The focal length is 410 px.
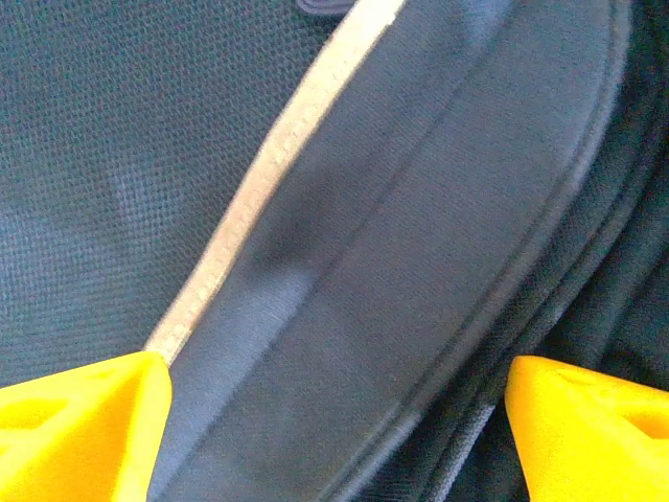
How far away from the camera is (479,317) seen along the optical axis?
9.3 centimetres

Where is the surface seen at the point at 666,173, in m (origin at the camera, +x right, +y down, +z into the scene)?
(0.071, -0.016, 0.087)

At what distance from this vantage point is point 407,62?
0.10 meters

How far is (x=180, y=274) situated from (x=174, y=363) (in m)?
0.03

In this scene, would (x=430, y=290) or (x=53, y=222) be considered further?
(x=53, y=222)

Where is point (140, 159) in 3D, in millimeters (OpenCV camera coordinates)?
(-57, -26, 120)

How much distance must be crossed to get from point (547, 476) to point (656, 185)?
6.5cm

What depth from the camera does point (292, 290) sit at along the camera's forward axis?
0.11m

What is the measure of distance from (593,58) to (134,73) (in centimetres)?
12.0

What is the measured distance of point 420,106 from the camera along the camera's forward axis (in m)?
0.10

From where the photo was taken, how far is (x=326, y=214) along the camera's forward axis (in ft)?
0.34

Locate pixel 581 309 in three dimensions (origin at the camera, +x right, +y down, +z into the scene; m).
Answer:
(0.057, 0.014, 0.093)

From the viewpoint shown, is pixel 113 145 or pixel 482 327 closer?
pixel 482 327

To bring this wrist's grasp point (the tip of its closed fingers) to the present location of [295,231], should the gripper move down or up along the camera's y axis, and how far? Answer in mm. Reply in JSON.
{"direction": "up", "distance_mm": 34}

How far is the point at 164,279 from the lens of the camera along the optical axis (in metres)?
0.12

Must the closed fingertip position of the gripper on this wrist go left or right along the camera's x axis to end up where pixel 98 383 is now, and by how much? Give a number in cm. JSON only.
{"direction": "left", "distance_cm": 4.5}

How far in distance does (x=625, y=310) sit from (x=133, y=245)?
130 mm

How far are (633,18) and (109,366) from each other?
0.422ft

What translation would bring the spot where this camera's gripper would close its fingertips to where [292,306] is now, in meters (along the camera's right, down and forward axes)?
(-0.012, -0.015, 0.012)

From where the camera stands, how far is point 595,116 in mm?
85

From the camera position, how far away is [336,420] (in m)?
0.11

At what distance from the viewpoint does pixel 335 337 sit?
105 mm

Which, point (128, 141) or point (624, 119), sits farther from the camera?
point (128, 141)

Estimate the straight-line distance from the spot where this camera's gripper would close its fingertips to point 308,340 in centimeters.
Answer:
1.5
